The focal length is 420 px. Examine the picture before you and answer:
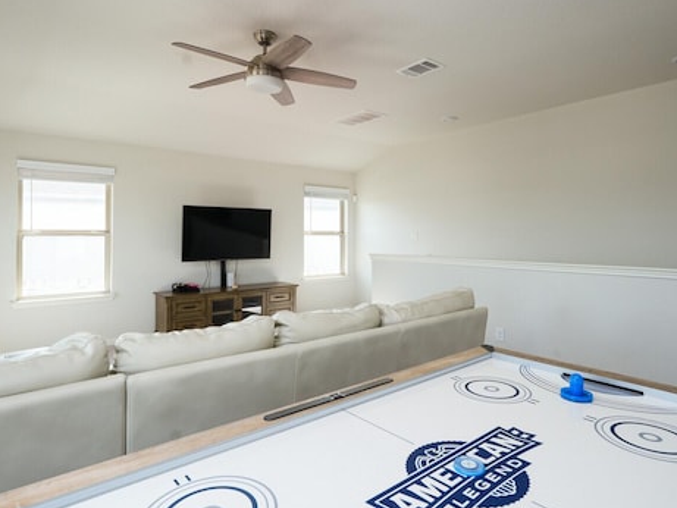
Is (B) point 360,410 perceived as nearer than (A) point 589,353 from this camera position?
Yes

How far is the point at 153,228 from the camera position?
514cm

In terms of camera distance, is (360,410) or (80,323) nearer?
(360,410)

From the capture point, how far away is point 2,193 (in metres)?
4.26

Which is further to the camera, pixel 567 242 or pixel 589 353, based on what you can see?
pixel 567 242

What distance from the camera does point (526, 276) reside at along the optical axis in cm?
386

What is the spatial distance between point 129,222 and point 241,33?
310cm

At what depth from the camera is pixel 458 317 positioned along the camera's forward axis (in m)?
2.61

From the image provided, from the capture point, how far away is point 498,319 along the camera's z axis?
4068 millimetres

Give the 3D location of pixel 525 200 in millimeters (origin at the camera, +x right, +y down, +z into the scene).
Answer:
(2106, -610, 4664)

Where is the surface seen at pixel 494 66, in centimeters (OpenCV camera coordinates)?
(122, -147, 321)

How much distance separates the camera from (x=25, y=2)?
230 centimetres

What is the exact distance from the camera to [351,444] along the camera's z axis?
1.12 meters

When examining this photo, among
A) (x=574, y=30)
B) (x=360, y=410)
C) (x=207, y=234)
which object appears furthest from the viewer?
(x=207, y=234)

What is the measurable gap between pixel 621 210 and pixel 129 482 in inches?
175

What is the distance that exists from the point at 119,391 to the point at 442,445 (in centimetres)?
108

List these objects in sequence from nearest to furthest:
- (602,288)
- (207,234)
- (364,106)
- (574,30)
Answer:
(574,30) → (602,288) → (364,106) → (207,234)

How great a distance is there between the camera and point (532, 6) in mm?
2334

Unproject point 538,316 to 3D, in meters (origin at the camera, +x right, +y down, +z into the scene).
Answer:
(1.81, 0.56, 3.78)

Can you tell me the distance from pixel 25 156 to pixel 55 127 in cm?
42

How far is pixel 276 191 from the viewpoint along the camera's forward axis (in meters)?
6.19

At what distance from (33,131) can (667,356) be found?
6.03 metres

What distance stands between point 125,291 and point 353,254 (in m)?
3.49
